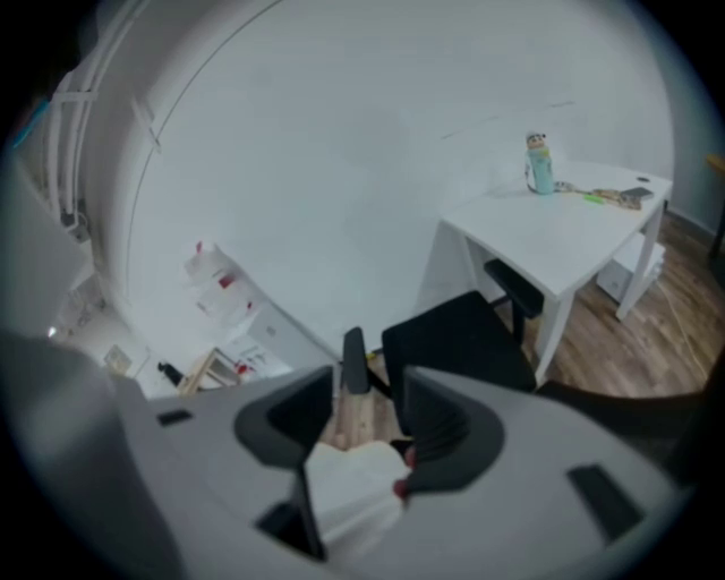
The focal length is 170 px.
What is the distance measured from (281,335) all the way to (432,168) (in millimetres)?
1207

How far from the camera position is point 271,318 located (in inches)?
37.76

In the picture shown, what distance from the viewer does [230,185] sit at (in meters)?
0.64

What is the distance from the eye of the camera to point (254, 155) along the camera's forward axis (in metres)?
0.57

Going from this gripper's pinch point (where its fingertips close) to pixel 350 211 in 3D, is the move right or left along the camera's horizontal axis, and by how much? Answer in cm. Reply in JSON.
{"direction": "left", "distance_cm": 6.6}

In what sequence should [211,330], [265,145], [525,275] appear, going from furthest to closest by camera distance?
[211,330]
[265,145]
[525,275]

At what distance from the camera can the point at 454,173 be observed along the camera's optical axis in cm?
61.9

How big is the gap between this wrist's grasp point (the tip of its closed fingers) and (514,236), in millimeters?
527

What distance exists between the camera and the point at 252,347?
2.758ft

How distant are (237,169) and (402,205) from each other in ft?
2.64

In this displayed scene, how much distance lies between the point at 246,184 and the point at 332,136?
46.0cm

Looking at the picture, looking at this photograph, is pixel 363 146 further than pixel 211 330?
No

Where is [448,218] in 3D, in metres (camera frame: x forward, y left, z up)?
(0.682, -0.357, 0.294)

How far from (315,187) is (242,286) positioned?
0.74m

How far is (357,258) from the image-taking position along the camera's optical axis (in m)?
0.86

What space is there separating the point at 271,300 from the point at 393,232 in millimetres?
859

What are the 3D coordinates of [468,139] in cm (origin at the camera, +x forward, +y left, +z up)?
(52.9, -43.1, 61.7)

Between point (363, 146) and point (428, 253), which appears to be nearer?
point (363, 146)

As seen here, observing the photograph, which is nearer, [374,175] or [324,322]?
[374,175]

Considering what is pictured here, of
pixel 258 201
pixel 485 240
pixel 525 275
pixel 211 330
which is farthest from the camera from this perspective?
pixel 211 330

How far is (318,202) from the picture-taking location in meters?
0.71

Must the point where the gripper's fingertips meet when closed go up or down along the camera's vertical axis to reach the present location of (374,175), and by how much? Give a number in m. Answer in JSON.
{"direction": "up", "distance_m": 0.512}

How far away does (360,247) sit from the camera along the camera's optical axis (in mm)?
826

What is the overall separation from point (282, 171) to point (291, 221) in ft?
0.76

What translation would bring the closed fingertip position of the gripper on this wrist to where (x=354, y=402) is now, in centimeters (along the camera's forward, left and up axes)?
(157.5, 13.7, -126.4)

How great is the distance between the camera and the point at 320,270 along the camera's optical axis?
0.90m

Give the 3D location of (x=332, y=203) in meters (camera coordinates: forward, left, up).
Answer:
(0.709, 0.153, 0.363)
